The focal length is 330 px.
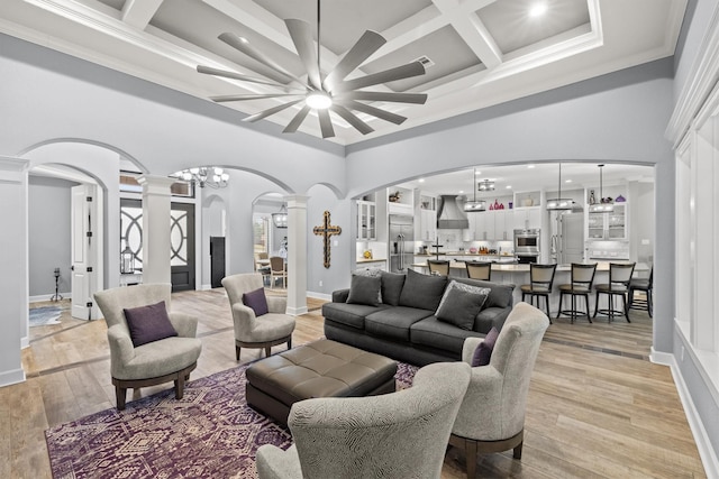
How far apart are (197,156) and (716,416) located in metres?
5.57

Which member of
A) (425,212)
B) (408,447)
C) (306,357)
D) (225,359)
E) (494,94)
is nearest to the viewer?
(408,447)

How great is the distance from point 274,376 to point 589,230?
9868mm

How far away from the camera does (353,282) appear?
15.1 ft

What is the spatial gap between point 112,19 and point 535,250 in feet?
34.7

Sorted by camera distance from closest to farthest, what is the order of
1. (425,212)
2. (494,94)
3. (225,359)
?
(225,359) < (494,94) < (425,212)

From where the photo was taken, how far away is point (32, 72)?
10.9ft

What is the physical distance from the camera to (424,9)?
10.4ft

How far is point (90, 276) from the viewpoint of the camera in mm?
5750

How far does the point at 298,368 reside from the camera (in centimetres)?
265

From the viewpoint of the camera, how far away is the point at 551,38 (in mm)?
3652

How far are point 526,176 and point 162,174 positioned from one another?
26.5 ft

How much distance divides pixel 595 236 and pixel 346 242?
282 inches

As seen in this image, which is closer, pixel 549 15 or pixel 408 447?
pixel 408 447

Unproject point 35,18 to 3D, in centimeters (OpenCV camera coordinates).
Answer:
(-302, -206, 309)

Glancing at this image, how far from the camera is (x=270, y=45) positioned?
3730mm

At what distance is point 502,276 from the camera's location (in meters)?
5.88

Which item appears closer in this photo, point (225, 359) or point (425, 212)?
point (225, 359)

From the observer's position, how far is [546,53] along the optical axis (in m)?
3.81

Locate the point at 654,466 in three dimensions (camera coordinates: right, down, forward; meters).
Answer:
(1.87, 1.44, 2.10)

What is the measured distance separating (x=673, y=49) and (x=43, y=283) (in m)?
11.5

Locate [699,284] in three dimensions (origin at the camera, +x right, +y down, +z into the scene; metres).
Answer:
(2.64, 0.35, 2.58)

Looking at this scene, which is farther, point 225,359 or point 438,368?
point 225,359
